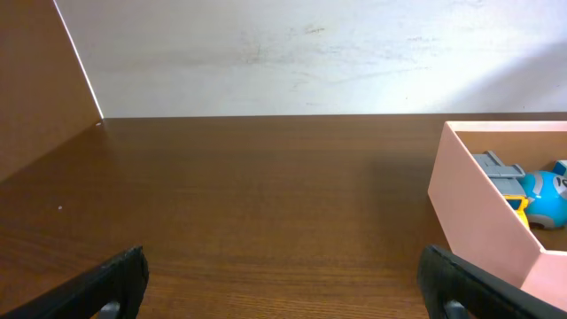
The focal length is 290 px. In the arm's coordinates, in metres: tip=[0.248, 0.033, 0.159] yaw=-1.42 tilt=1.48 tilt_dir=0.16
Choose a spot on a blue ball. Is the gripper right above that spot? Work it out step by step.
Blue ball: at (544, 184)
Going straight down, the gripper lands: below the image
Gap right in the image ~ 0.257 m
Gap up in the image ~ 0.171 m
Image right, in the arm's axes = (cos(yaw), sin(yaw)) = (cos(-1.42), sin(-1.42)) = (0.150, -0.989)
Image up, in the arm's axes = (-sin(yaw), cos(yaw)) = (0.989, 0.150)
Move = gap right * image right + gap up * image up = 0.257 * (0.150, -0.989) + 0.171 * (0.989, 0.150) = (0.208, -0.229) m
Target = tip + move = (0.248, 0.033) + (0.208, -0.229) = (0.456, -0.196) m
Distance to move = sqrt(0.208**2 + (-0.229)**2) = 0.309 m
Lined up (within 0.02 m)? 0.309 >= 0.02, so no
